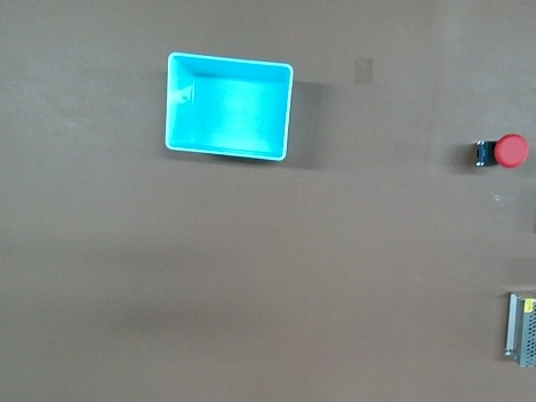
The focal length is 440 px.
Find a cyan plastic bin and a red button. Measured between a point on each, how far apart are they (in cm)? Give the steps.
Cyan plastic bin: pixel (229, 104), depth ~ 57.7 cm
Red button: pixel (510, 150), depth ~ 50.8 cm
Difference in the image plane ~ 34.6 cm
Depth difference = 57.7 - 50.8 = 6.9 cm
Straight-line distance = sqrt(difference in the image plane**2 + depth difference**2) = sqrt(34.6**2 + 6.9**2) = 35.3 cm
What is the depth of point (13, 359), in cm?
65.4
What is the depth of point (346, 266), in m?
0.614
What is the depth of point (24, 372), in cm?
65.8
